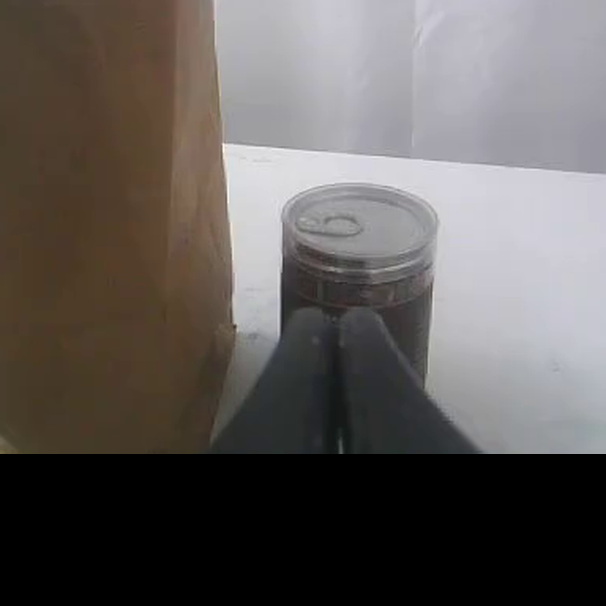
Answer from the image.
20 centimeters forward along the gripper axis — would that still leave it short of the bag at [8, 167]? no
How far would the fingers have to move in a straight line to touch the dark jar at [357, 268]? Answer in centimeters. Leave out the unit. 22.3
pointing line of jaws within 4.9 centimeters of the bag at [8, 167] no
